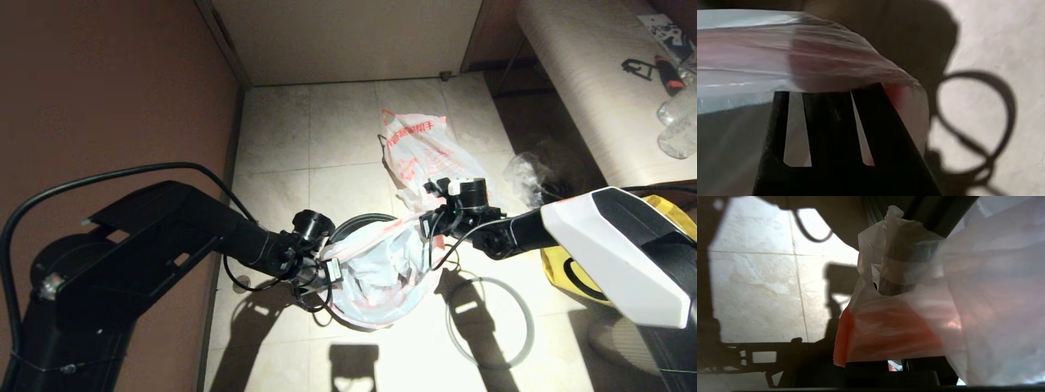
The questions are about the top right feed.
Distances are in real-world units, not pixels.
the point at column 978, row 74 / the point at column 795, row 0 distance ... 16 centimetres.
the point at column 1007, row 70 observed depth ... 36 centimetres.
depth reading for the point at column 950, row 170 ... 38 centimetres.
